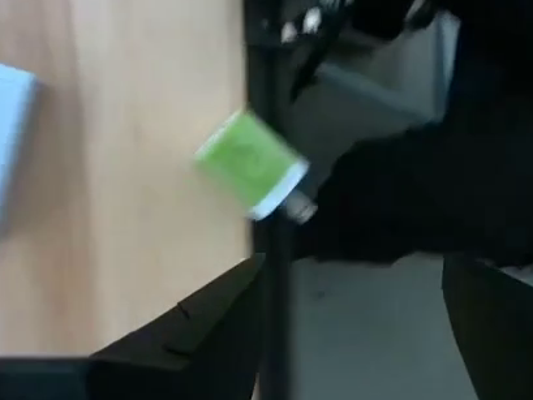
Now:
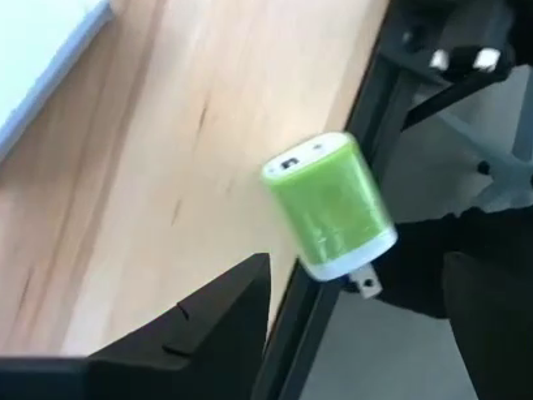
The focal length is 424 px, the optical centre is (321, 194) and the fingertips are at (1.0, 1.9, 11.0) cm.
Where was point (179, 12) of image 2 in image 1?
[90, 66]
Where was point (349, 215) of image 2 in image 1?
[265, 160]
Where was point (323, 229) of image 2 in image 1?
[250, 180]
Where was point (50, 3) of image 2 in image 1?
out of view
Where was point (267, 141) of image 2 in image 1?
[191, 136]
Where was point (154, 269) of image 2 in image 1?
[145, 260]
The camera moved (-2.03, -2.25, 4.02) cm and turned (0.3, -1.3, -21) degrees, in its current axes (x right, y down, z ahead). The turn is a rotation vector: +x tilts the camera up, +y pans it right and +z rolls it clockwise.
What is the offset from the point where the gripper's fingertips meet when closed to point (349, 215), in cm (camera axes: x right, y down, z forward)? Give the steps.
Same point in image 1: (265, 160)
Lens distortion: small
Corrected for the turn = (265, 160) rotated by (-0.3, 1.3, 21) degrees = (290, 146)
Parallax in y = 146 − 215 = -69 px
Pixels from centre = 146 − 194 = -48 px
Depth = (focal length × move down − pixels from centre × move ahead) ÷ parallax = (424 × (-2.25) − (-48) × 4.02) ÷ (-69) = (-954 − (-192.96)) ÷ (-69) = -761.04 ÷ (-69) = 11.0 cm
Right of the camera = (x − centre x) × depth ÷ focal length = (349 − 321) × 11.0 ÷ 424 = 0.7 cm
Down from the camera = (y − centre y) × depth ÷ focal length = (215 − 194) × 11.0 ÷ 424 = 0.5 cm
From the fingertips = (right, down, depth) − fingertips = (0.7, 0.5, 11.0) − (1.0, 1.9, 11.0) = (-0.3, -1.4, 0.0) cm
Between the fingers? maybe
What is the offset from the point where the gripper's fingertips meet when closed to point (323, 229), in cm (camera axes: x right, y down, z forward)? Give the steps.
Same point in image 1: (250, 180)
Lens distortion: small
Corrected for the turn = (250, 180) rotated by (-0.3, 1.3, 21) degrees = (269, 160)
Parallax in y = 160 − 229 = -69 px
Pixels from centre = 160 − 194 = -34 px
Depth = (focal length × move down − pixels from centre × move ahead) ÷ parallax = (424 × (-2.25) − (-34) × 4.02) ÷ (-69) = (-954 − (-136.68)) ÷ (-69) = -817.32 ÷ (-69) = 11.8 cm
Right of the camera = (x − centre x) × depth ÷ focal length = (323 − 321) × 11.8 ÷ 424 = 0.1 cm
Down from the camera = (y − centre y) × depth ÷ focal length = (229 − 194) × 11.8 ÷ 424 = 1.0 cm
From the fingertips = (right, down, depth) − fingertips = (0.1, 1.0, 11.8) − (1.0, 1.9, 11.0) = (-0.9, -0.9, 0.8) cm
Between the fingers? maybe
